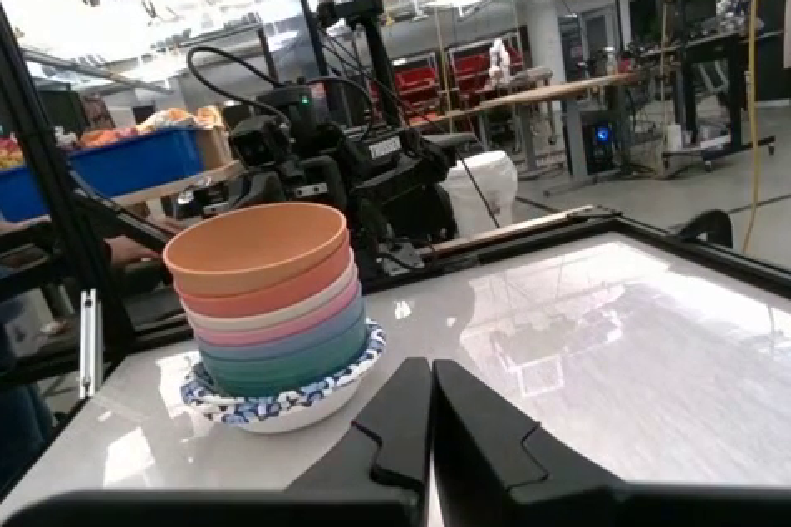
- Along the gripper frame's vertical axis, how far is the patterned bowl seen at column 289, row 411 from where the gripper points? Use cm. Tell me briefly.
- Move 19.4 centimeters down.
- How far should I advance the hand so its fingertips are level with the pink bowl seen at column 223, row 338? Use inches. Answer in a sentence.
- In the pointing direction, the distance still to close between the jaws and the pink bowl seen at column 223, row 338 is 11.5 inches.
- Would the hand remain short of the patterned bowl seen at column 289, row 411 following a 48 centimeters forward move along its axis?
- nope
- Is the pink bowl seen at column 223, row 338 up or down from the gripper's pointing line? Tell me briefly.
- Go down.
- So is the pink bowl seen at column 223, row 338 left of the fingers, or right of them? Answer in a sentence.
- To reach the pink bowl seen at column 223, row 338, the hand has to go left.
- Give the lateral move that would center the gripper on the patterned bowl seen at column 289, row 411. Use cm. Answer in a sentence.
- The side-to-side move that centers the gripper on the patterned bowl seen at column 289, row 411 is 7.9 centimeters left.
